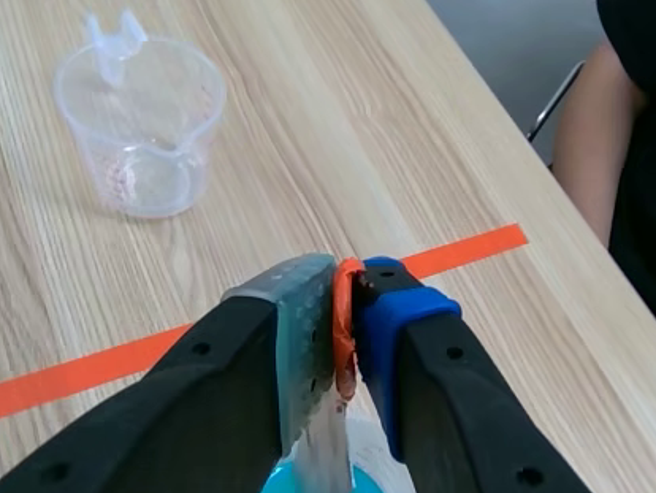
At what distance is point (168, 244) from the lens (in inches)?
16.76

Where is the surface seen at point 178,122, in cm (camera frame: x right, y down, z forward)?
(-10.3, -8.6, 44.9)

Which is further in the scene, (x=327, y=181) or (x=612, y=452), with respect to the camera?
(x=327, y=181)

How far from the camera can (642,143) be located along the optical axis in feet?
2.096

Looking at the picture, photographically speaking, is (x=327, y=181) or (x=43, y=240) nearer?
(x=43, y=240)

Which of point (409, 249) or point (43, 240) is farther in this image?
point (409, 249)

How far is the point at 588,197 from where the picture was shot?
0.637 metres

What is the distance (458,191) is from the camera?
1.618ft

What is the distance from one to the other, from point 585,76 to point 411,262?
1.270 ft

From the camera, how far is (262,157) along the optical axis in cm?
47.9

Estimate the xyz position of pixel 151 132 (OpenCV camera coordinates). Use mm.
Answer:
(-125, -81, 465)

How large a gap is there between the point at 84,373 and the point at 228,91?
24.9cm

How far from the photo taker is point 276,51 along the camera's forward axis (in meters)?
0.545

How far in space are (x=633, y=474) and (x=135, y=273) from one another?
1.143 ft

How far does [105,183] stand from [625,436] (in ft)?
1.230

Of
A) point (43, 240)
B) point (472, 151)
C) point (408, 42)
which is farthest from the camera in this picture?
point (408, 42)

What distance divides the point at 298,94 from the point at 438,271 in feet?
0.630

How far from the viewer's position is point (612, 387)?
41.5 cm

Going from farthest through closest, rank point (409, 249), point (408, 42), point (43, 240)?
point (408, 42), point (409, 249), point (43, 240)

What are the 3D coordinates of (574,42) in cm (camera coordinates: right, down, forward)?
(36.0, -30.0, 87.8)

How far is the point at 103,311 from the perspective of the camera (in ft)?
1.288

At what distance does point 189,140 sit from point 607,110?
1.607 feet

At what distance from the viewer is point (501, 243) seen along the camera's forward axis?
0.471 metres
